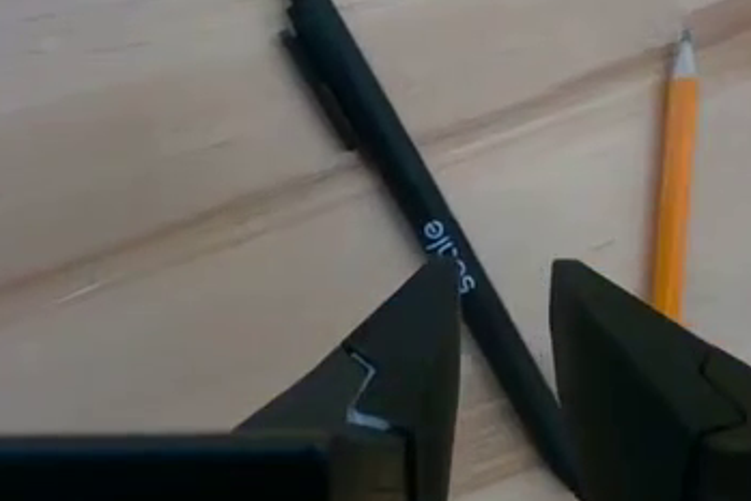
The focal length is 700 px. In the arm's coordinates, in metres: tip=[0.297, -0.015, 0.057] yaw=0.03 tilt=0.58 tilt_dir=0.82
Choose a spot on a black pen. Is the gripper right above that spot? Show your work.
Black pen: pixel (394, 160)
Going straight down, the gripper lands at: (386, 262)
Error right in the image ~ 0.001 m
Error up in the image ~ 0.023 m
Image right, in the arm's axes = (cos(yaw), sin(yaw)) = (cos(0.03), sin(0.03)) = (1.000, 0.030)
Image up, in the arm's axes = (-sin(yaw), cos(yaw)) = (-0.030, 1.000)
Move = error right * image right + error up * image up = 0.001 * (1.000, 0.030) + 0.023 * (-0.030, 1.000) = (0.000, 0.023) m
Goal = tip + move = (0.297, -0.015) + (0.000, 0.023) = (0.297, 0.008) m
Distance to move = sqrt(0.000**2 + 0.023**2) = 0.023 m
Lined up (within 0.02 m)? 0.023 >= 0.02, so no
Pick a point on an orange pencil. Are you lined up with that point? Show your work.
Orange pencil: pixel (674, 181)
Going straight down, the gripper lands at: (386, 262)
Error right in the image ~ 0.079 m
Error up in the image ~ 0.019 m
Image right, in the arm's axes = (cos(yaw), sin(yaw)) = (cos(0.03), sin(0.03)) = (1.000, 0.030)
Image up, in the arm's axes = (-sin(yaw), cos(yaw)) = (-0.030, 1.000)
Move = error right * image right + error up * image up = 0.079 * (1.000, 0.030) + 0.019 * (-0.030, 1.000) = (0.078, 0.021) m
Goal = tip + move = (0.297, -0.015) + (0.078, 0.021) = (0.375, 0.006) m
Distance to move = sqrt(0.078**2 + 0.021**2) = 0.081 m
Lined up (within 0.02 m)? 0.081 >= 0.02, so no
